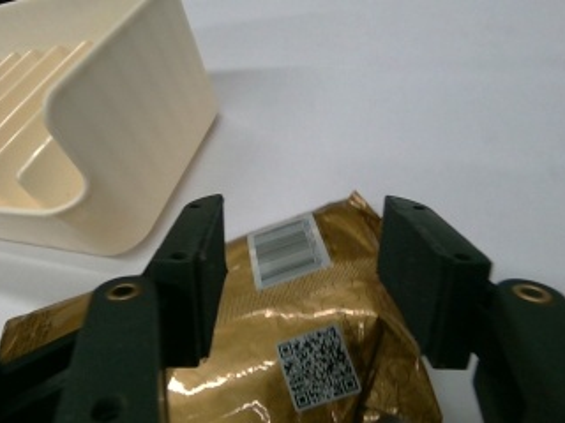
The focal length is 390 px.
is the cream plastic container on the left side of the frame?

Yes, upper left.

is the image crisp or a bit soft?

It's a bit soft and grainy, with fine detail blurred.

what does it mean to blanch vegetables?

Boil briefly, then chill in ice water.

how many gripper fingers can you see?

There are two black gripper fingers in view.

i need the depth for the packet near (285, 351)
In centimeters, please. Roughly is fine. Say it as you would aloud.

Twelve centimetres

